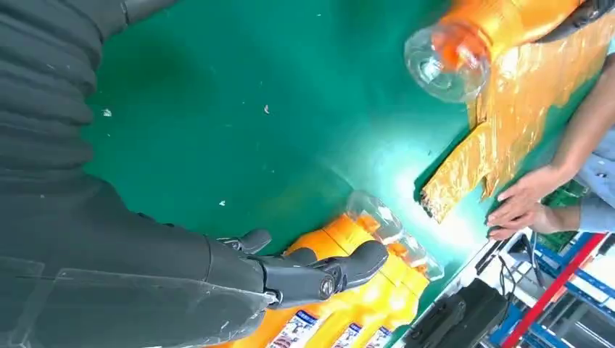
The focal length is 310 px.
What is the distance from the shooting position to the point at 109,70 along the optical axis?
6.13 inches

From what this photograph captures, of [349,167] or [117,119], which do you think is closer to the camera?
[117,119]

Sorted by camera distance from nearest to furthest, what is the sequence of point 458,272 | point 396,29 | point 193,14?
point 193,14, point 396,29, point 458,272

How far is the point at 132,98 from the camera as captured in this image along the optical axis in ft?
0.551

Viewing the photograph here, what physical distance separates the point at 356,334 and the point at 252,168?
23.6cm

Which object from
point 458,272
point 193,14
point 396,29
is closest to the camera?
point 193,14

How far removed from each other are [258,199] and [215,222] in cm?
3.9

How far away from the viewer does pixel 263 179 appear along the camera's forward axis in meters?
0.253

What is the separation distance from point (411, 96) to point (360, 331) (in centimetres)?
26.4

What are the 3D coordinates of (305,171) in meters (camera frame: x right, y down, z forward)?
(-0.002, -0.004, 0.275)

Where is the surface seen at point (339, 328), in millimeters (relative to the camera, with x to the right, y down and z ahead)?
(32, 159, 325)

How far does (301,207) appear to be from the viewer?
298mm

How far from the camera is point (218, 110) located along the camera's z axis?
200 mm

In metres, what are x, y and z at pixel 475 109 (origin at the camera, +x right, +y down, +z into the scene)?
(0.210, -0.083, 0.392)

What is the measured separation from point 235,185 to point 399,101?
17.6 cm

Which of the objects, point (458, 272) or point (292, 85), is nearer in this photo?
point (292, 85)

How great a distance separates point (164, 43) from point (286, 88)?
0.084m

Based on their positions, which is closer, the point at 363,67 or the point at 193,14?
the point at 193,14

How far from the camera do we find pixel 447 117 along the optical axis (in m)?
0.369

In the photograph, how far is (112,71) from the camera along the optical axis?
6.16 inches

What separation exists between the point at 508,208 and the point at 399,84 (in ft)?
1.749

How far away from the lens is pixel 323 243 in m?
0.294

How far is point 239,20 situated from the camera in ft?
0.588
